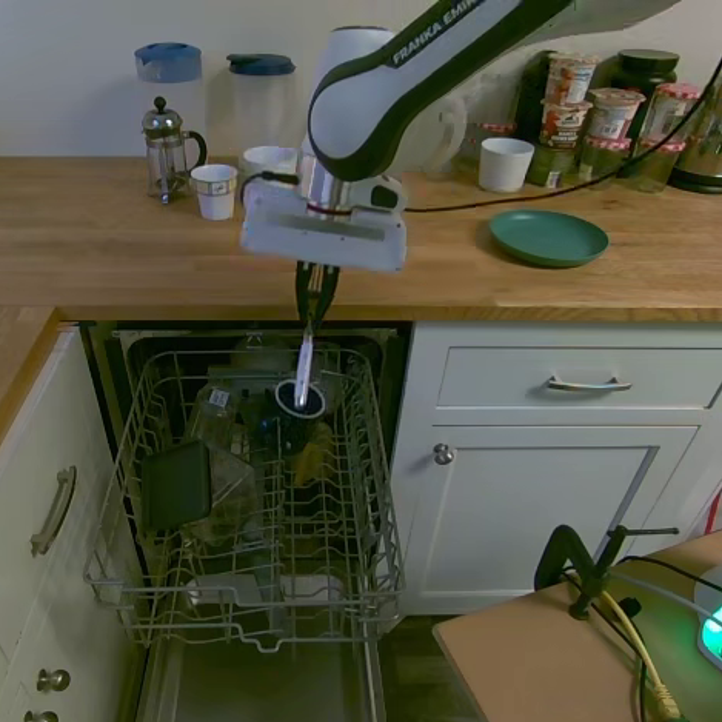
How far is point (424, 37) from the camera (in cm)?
48.8
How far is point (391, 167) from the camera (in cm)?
57.3
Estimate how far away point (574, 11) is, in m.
0.447
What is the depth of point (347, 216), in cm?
71.0
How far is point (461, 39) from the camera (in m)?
0.473
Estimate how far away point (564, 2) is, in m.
0.440
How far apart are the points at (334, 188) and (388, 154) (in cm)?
13.6
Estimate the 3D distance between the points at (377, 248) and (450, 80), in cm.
25.6
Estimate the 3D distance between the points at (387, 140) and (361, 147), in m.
0.023
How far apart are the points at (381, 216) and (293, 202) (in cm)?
10.3
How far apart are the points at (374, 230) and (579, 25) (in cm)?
30.0
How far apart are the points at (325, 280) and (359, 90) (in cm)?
26.9
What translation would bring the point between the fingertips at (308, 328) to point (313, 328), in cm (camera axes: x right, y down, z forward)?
0.5, 0.1, -1.3
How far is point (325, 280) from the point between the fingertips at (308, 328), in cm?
7.4
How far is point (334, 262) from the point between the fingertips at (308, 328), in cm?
10.3
